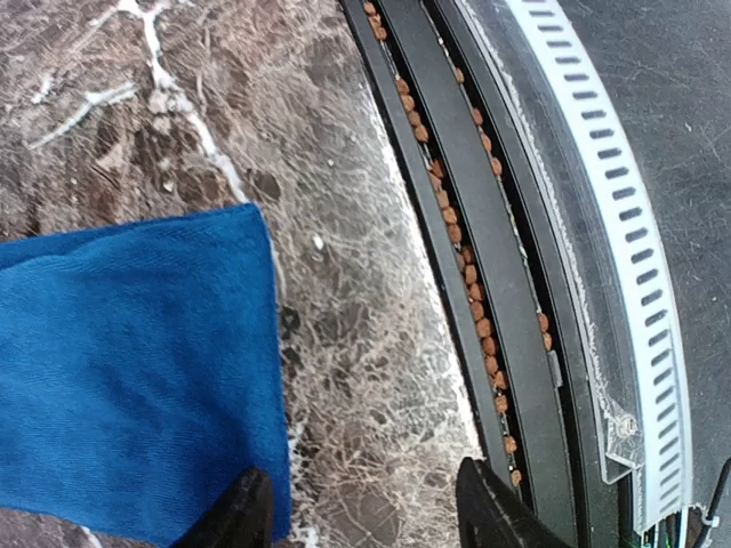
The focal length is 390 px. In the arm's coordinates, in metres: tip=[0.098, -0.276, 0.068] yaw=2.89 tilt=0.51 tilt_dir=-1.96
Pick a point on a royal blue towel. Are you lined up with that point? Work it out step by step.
Royal blue towel: pixel (143, 394)
Spot straight below the gripper: (353, 421)
Error right in the picture ≈ -0.084 m
Error up in the picture ≈ 0.011 m
Picture right, in the arm's axes = (cos(yaw), sin(yaw)) = (cos(2.89), sin(2.89)) = (-0.969, 0.249)
Picture up, in the arm's axes = (-sin(yaw), cos(yaw)) = (-0.249, -0.969)
Move = error right × picture right + error up × picture up = -0.084 × (-0.969, 0.249) + 0.011 × (-0.249, -0.969) = (0.079, -0.032) m
Goal = tip + move = (0.098, -0.276) + (0.079, -0.032) = (0.177, -0.308) m
Distance to move = √(0.079² + (-0.032)²) = 0.085 m
Lined up (within 0.02 m)? 0.085 ≥ 0.02, so no
